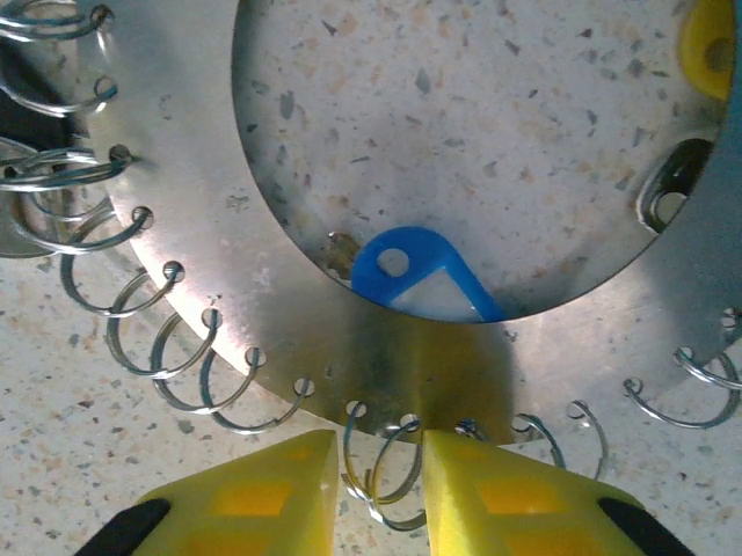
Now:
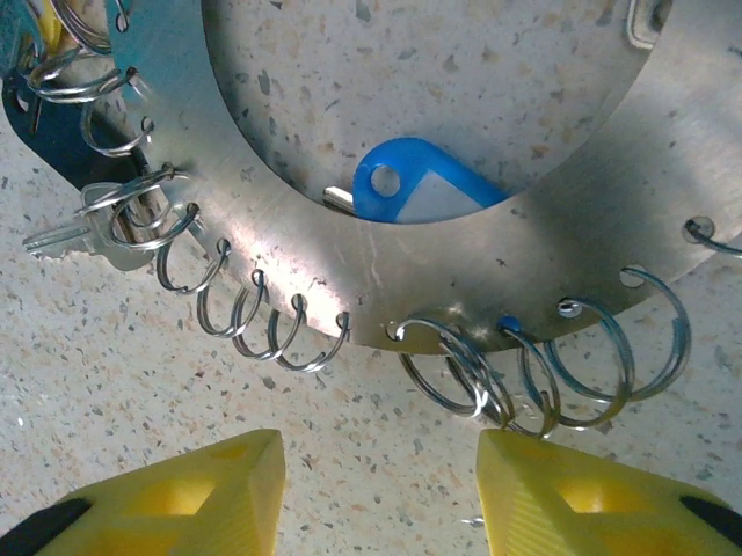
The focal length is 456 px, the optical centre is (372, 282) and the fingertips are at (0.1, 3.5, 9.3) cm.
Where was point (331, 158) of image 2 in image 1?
[342, 214]
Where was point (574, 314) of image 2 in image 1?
[523, 428]
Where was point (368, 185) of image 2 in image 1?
[374, 260]
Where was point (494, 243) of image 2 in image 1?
[481, 355]
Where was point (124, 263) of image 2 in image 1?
[1, 246]
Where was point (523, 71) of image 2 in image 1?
[549, 200]
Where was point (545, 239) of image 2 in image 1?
[524, 363]
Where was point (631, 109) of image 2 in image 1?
[621, 283]
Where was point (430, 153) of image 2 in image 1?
[448, 253]
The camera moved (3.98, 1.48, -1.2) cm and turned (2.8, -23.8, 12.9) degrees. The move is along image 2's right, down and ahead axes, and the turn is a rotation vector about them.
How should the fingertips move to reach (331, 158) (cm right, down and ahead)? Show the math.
In image 1: (342, 214)
Lens distortion: small
Corrected for the turn = (342, 214) rotated by (-2.8, 23.8, -12.9) degrees = (523, 220)
Disparity in x = 523 − 331 = 192 px
Pixels from centre = 523 − 372 = 151 px
Depth = (focal length × move right − pixels from centre × move ahead) ÷ disparity = (456 × 3.98 − 151 × (-1.2)) ÷ 192 = (1814.88 − (-181.2)) ÷ 192 = 1996.08 ÷ 192 = 10.4 cm
Right of the camera = (x − centre x) × depth ÷ focal length = (331 − 372) × 10.4 ÷ 456 = -0.9 cm
Down from the camera = (y − centre y) × depth ÷ focal length = (158 − 282) × 10.4 ÷ 456 = -2.8 cm
From the fingertips = (right, down, depth) − fingertips = (-0.9, -2.8, 10.4) − (0.1, 3.5, 9.3) = (-1.0, -6.3, 1.1) cm
Would the fingertips close on that exact spot? no
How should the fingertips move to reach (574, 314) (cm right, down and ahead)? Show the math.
In image 1: (523, 428)
Lens distortion: small
Corrected for the turn = (523, 428) rotated by (-2.8, 23.8, -12.9) degrees = (836, 426)
Disparity in x = 836 − 574 = 262 px
Pixels from centre = 836 − 372 = 464 px
Depth = (focal length × move right − pixels from centre × move ahead) ÷ disparity = (456 × 3.98 − 464 × (-1.2)) ÷ 262 = (1814.88 − (-556.8)) ÷ 262 = 2371.68 ÷ 262 = 9.1 cm
Right of the camera = (x − centre x) × depth ÷ focal length = (574 − 372) × 9.1 ÷ 456 = 4.0 cm
Down from the camera = (y − centre y) × depth ÷ focal length = (314 − 282) × 9.1 ÷ 456 = 0.6 cm
From the fingertips = (right, down, depth) − fingertips = (4.0, 0.6, 9.1) − (0.1, 3.5, 9.3) = (3.9, -2.9, -0.2) cm
Would the fingertips close on that exact spot? no
